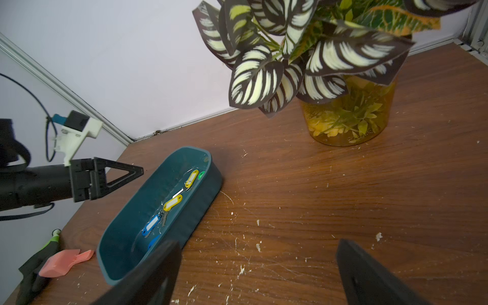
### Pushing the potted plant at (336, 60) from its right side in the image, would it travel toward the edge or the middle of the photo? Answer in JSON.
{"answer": "the middle"}

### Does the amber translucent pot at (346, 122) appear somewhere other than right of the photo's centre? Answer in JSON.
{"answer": "no"}

